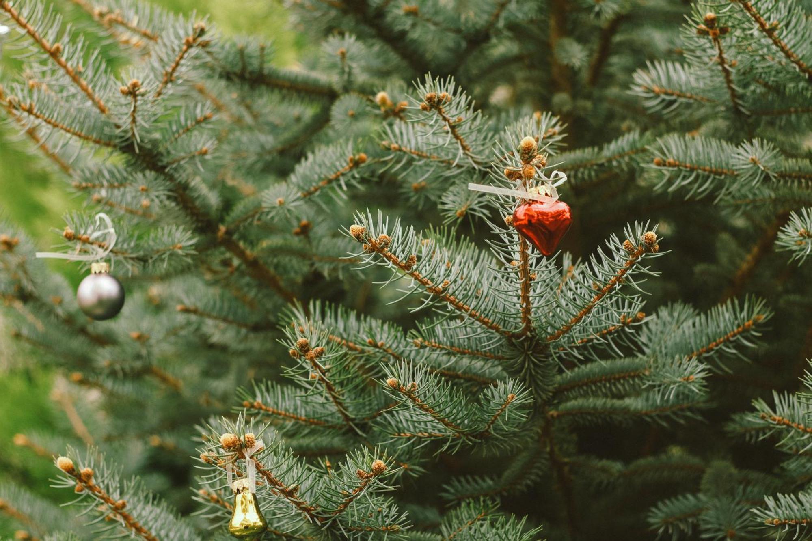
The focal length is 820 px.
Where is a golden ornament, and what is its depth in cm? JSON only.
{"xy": [246, 512], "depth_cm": 56.5}
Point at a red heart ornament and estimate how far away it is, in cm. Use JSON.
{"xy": [542, 223], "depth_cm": 55.7}
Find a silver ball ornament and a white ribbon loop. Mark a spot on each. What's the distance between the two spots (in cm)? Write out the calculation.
Silver ball ornament: at (100, 295), depth ~ 72.4 cm
White ribbon loop: at (525, 193), depth ~ 56.4 cm
Offset across the image ~ 36.0 cm
Depth offset = 72.4 - 56.4 = 16.0 cm
Distance = sqrt(offset across the image**2 + depth offset**2) = sqrt(36.0**2 + 16.0**2) = 39.4 cm
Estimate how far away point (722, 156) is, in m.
0.696
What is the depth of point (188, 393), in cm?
106.5
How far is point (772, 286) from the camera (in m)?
0.857
